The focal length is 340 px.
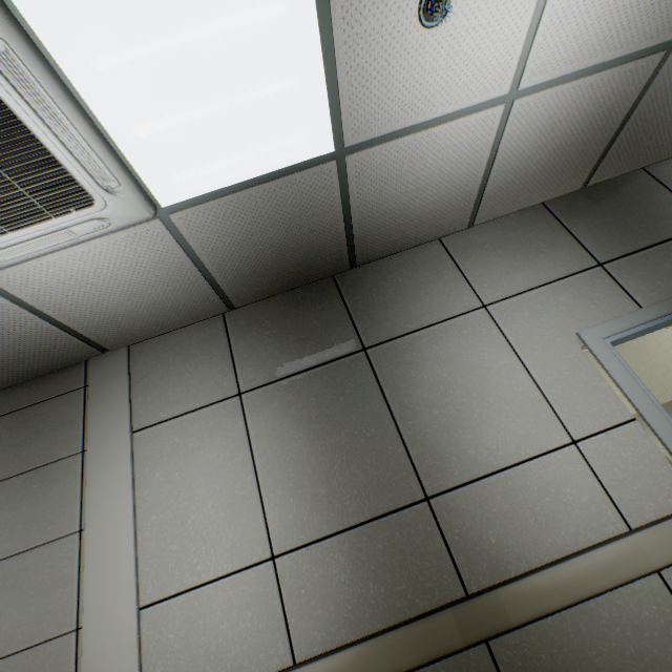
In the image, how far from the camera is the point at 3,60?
1.09m

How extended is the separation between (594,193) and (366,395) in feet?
8.29

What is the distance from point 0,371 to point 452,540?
3160mm

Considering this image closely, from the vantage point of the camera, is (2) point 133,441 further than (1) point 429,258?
No

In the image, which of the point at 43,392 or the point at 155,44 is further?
the point at 43,392

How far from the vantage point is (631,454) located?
1.89 metres

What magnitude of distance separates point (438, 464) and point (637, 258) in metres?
2.11

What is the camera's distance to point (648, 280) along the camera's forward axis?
235cm

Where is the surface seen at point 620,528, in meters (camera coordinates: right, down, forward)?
(1.47, 1.00, 1.74)

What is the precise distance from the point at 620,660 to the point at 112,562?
8.55 feet

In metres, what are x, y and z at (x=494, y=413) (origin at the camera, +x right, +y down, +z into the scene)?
(0.98, 0.48, 2.07)

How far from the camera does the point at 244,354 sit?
2.46m

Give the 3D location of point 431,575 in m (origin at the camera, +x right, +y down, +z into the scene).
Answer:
(0.49, 1.25, 1.75)

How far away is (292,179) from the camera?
6.04 feet

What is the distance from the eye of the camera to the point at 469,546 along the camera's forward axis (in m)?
1.78

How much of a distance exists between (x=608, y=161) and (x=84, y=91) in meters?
3.33

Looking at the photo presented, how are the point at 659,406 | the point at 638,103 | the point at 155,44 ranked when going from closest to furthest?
the point at 155,44
the point at 659,406
the point at 638,103

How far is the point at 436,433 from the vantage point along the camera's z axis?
2061mm

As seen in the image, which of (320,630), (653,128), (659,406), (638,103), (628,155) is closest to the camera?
(320,630)

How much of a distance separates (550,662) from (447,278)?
219cm

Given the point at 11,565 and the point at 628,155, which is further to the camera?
the point at 628,155

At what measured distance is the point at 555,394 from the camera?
2080mm

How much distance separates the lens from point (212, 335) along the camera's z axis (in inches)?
101
